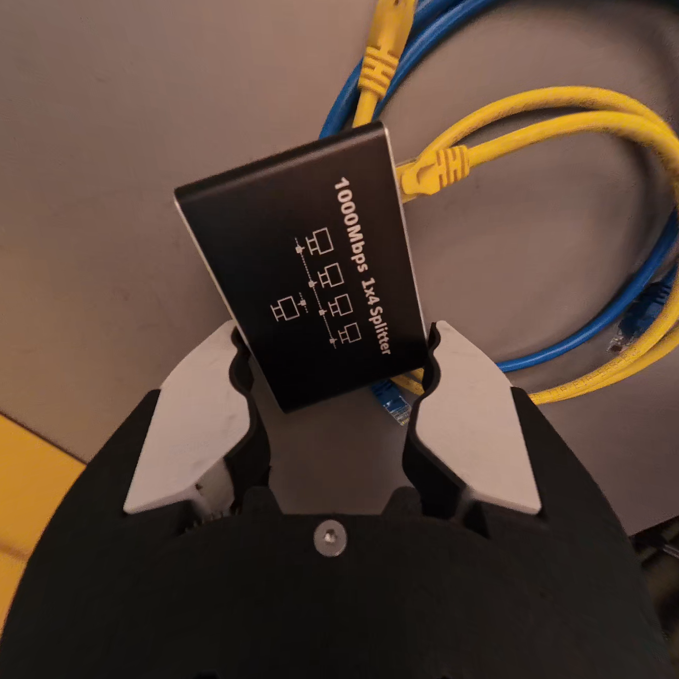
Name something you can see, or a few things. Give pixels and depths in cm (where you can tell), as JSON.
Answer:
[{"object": "blue cord", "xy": [422, 47]}, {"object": "black switch", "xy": [301, 257], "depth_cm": 8.7}]

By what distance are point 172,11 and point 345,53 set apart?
5.9 cm

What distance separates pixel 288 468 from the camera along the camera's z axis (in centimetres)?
18.4

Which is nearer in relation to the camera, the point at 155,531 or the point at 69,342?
the point at 155,531

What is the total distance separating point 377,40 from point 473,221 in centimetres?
7.4

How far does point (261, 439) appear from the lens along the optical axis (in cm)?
7.5

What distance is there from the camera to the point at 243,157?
0.372ft

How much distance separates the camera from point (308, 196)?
0.262 feet

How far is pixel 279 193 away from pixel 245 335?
0.046 m

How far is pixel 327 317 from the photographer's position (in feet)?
0.318

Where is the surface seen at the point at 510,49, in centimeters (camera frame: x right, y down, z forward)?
(6.2, -10.6, 10.4)

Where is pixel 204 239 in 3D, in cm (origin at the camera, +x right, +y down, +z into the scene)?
(-3.9, -2.9, 8.2)

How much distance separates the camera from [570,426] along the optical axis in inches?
7.15

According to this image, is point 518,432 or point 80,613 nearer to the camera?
point 80,613

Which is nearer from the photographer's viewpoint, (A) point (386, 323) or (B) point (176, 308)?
(A) point (386, 323)

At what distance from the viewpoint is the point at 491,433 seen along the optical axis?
0.239 feet

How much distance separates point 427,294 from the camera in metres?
0.141

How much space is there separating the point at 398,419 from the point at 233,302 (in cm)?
11.5
